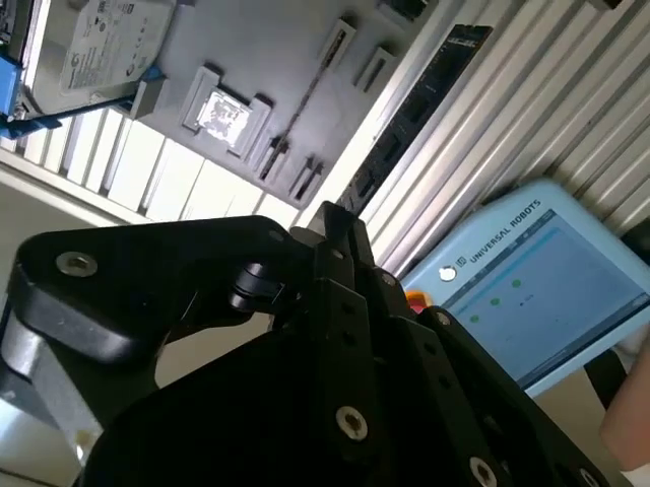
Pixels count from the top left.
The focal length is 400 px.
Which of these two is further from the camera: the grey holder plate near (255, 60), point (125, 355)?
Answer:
The grey holder plate near (255, 60).
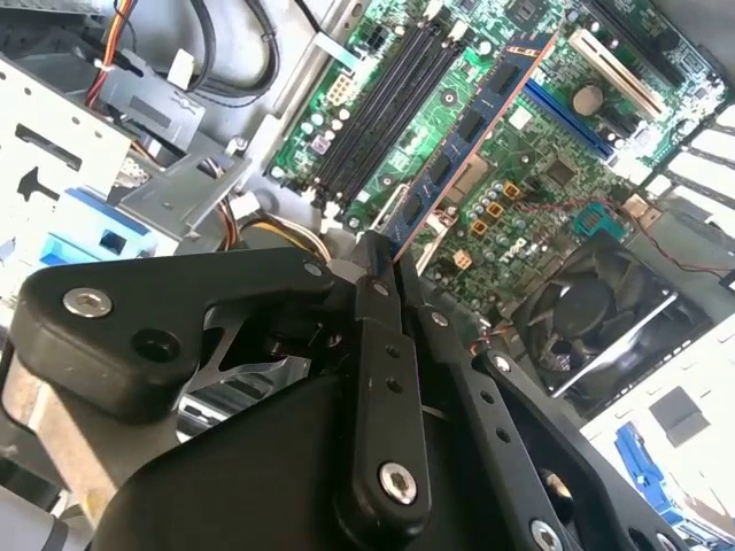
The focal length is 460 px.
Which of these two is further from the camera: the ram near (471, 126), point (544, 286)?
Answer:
Point (544, 286).
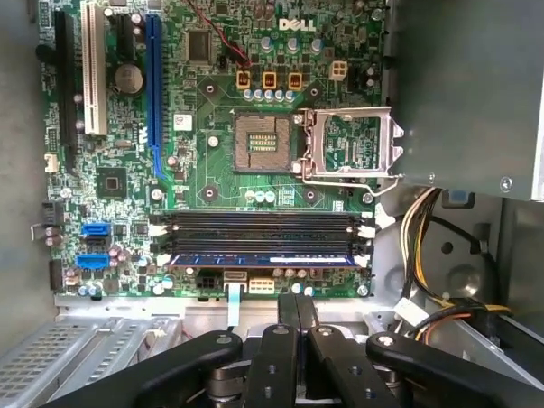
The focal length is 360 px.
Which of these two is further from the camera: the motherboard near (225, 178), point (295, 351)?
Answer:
The motherboard near (225, 178).
